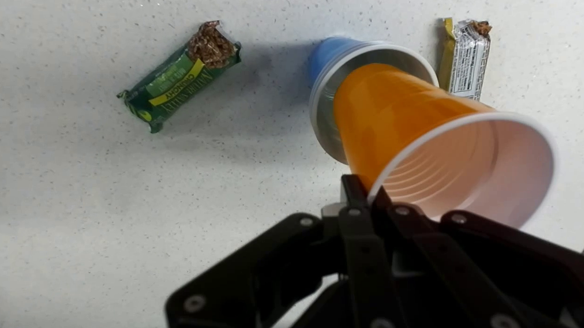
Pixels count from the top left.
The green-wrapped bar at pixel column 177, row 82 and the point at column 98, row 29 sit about 9 cm from each other.
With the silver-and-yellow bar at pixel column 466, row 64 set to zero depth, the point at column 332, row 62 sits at -11 cm.
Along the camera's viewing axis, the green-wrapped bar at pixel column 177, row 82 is 32 cm out.
